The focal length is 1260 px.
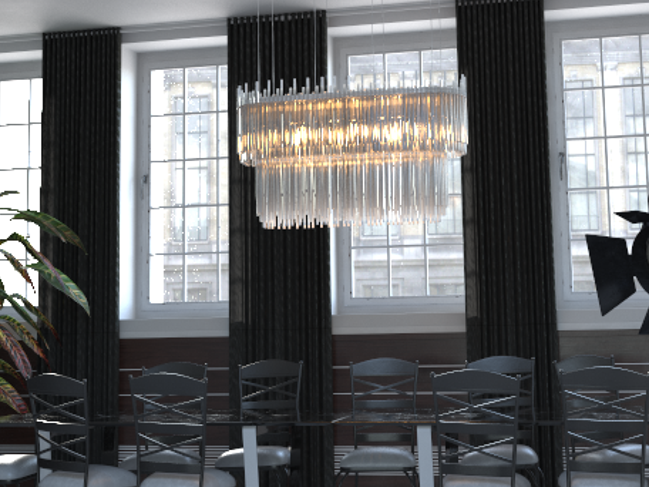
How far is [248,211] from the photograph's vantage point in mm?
8732

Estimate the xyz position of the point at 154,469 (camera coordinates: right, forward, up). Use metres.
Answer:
(-0.81, 6.22, -1.07)

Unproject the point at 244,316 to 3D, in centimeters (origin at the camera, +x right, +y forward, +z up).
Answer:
(-54, 872, -49)

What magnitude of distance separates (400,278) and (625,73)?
2.10 m

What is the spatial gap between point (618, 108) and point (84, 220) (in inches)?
151

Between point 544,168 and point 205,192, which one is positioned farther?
point 205,192

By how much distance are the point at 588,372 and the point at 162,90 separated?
477 cm

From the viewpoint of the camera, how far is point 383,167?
22.5ft

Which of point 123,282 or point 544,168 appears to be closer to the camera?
point 544,168

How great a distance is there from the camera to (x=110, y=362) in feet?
29.4

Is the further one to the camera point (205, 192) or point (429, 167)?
point (205, 192)

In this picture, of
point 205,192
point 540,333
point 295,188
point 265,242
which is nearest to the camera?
point 295,188

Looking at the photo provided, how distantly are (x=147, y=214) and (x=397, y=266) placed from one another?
193 centimetres

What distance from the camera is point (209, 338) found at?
8856 millimetres

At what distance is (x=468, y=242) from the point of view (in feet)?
27.3

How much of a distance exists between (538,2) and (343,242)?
2.17 m

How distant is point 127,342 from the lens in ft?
29.6

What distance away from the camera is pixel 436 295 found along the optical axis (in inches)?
345

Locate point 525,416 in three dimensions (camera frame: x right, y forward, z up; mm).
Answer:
(993, 6276, -846)

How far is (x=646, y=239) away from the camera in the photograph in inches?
126

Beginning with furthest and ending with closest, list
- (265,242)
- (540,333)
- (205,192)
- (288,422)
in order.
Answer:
1. (205,192)
2. (265,242)
3. (540,333)
4. (288,422)

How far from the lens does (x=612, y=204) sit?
8.47 meters

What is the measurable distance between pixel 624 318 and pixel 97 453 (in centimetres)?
372
